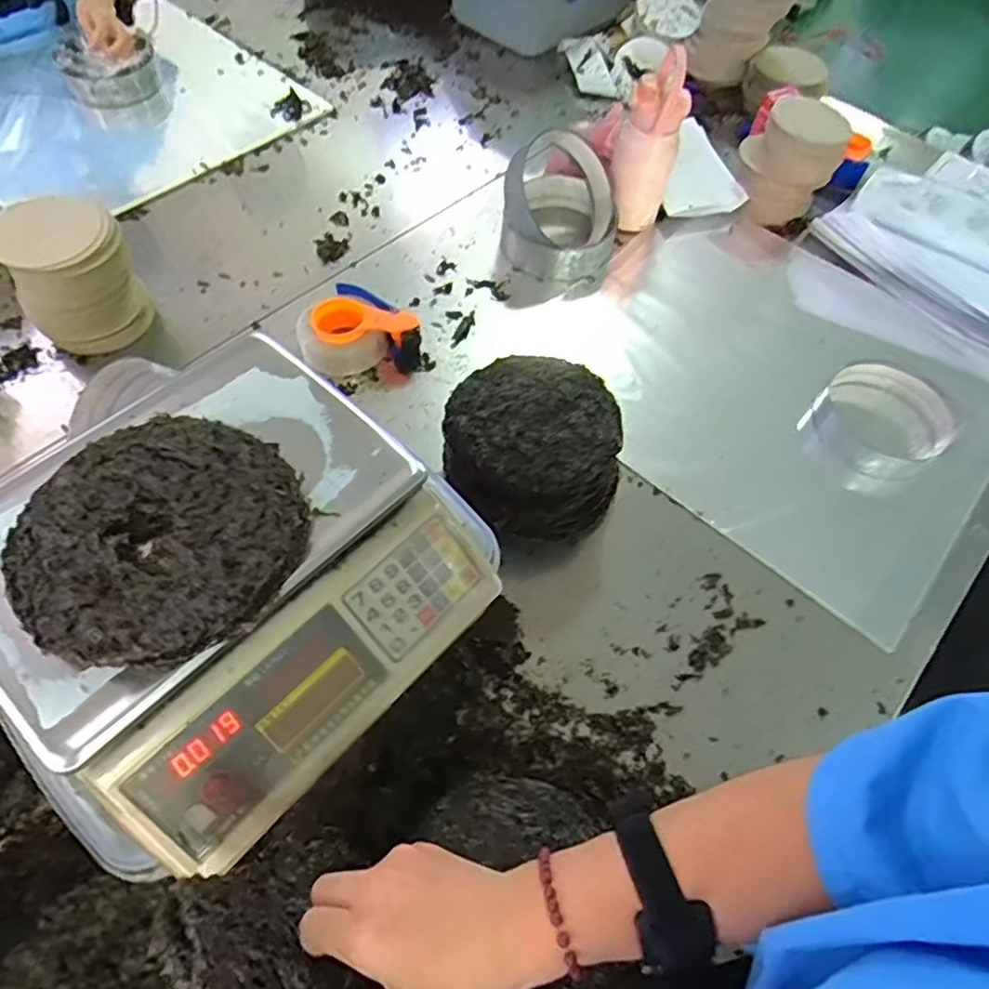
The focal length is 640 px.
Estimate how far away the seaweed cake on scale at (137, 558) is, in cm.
47.0
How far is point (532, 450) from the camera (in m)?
0.75
